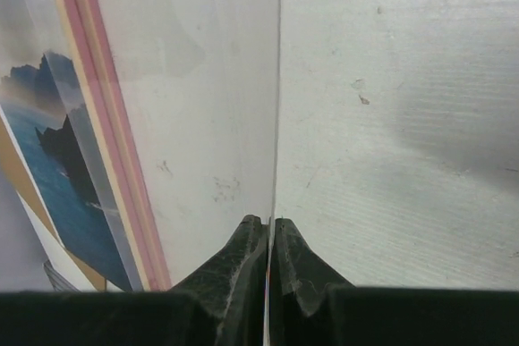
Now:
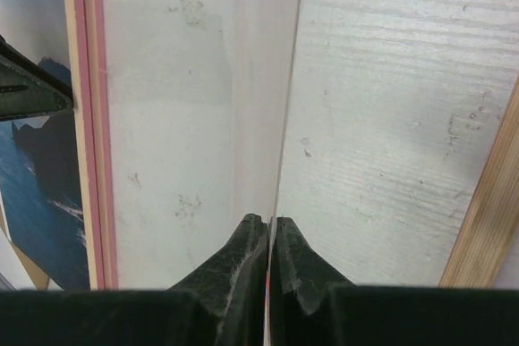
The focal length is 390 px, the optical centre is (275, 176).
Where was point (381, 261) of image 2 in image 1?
[481, 224]
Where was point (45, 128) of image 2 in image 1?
[65, 128]
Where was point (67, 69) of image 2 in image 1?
[68, 59]
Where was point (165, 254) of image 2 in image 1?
[212, 244]
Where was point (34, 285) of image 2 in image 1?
[94, 287]
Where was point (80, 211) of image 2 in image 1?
[116, 210]
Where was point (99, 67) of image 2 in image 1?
[101, 48]
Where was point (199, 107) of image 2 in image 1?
[216, 70]
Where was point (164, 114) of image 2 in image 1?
[179, 87]
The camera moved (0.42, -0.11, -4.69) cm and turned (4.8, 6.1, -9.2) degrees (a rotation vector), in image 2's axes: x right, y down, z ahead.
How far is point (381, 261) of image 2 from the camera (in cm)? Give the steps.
In image 1: (481, 224)
Lens distortion: small
With the camera's turn undone = (481, 224) rotated by (-4.8, -6.1, 9.2) degrees = (421, 283)
Disparity in x = 421 − 381 = 40 px
Pixels from centre = 421 − 275 = 146 px
Depth = (focal length × move right − pixels from centre × move ahead) / disparity = (390 × 0.42 − 146 × (-4.69)) / 40 = (163.8 − (-684.74)) / 40 = 848.54 / 40 = 21.2 cm
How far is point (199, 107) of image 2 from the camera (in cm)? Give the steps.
In image 1: (216, 70)
Lens distortion: small
With the camera's turn undone = (216, 70) rotated by (-4.8, -6.1, 9.2) degrees = (190, 91)
Disparity in y = 91 − 107 = -16 px
Pixels from centre = 91 − 176 = -85 px
Depth = (focal length × move down − pixels from centre × move ahead) / disparity = (390 × (-0.11) − (-85) × (-4.69)) / (-16) = (-42.9 − 398.65) / (-16) = -441.55 / (-16) = 27.6 cm
